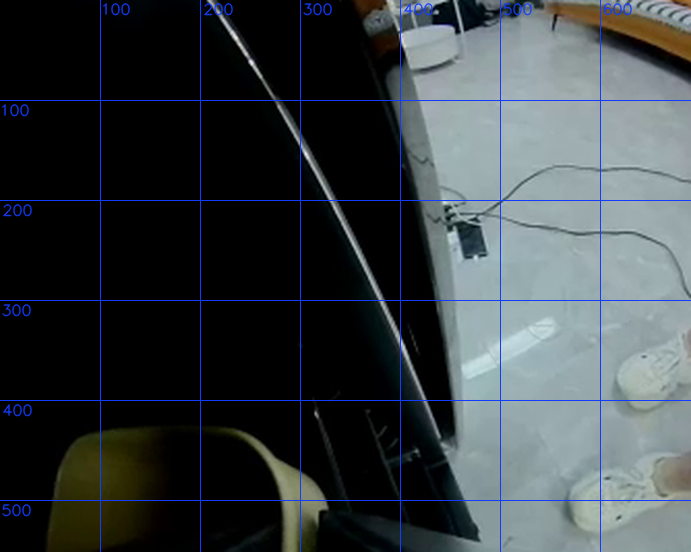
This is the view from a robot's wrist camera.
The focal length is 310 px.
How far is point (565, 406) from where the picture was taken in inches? 28.3
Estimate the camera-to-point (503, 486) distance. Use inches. 25.6
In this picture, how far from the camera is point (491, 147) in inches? 55.6
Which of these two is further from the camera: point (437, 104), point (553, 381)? point (437, 104)
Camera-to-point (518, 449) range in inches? 27.4
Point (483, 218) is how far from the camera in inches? 47.3
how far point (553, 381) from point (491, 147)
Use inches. 42.2
